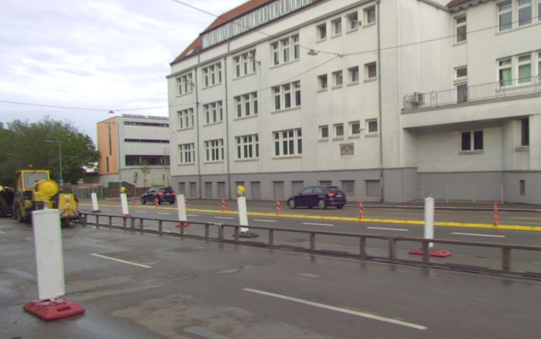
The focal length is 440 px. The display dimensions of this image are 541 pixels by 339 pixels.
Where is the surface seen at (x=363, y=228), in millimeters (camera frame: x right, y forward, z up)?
(3272, 15117, -2009)

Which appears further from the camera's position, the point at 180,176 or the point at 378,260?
the point at 180,176

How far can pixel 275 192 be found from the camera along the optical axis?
125ft

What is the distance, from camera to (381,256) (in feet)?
33.3

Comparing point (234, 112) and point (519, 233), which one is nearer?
point (519, 233)

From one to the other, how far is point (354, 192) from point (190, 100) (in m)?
24.8

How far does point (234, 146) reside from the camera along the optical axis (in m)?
42.7

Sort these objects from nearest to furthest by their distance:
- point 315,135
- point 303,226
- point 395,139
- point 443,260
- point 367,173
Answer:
1. point 443,260
2. point 303,226
3. point 395,139
4. point 367,173
5. point 315,135

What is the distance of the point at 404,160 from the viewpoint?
2802 centimetres

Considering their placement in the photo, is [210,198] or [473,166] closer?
[473,166]

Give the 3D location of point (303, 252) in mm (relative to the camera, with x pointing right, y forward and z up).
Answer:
(805, 10492, -1948)

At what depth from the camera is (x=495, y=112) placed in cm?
2359

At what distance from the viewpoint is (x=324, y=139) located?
35.4 metres

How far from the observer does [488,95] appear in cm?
2927

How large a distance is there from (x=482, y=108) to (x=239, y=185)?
78.6 feet

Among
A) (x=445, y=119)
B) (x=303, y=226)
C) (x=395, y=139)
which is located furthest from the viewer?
(x=395, y=139)

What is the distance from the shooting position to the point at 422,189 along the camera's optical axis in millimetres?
28591

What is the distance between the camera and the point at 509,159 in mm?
23760

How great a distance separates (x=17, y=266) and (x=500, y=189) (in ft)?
79.1

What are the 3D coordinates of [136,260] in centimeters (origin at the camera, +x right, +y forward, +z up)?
(-314, 1066, -209)

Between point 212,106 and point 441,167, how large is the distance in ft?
83.4

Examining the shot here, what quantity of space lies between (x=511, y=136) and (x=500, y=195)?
3505 millimetres

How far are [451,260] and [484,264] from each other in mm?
796
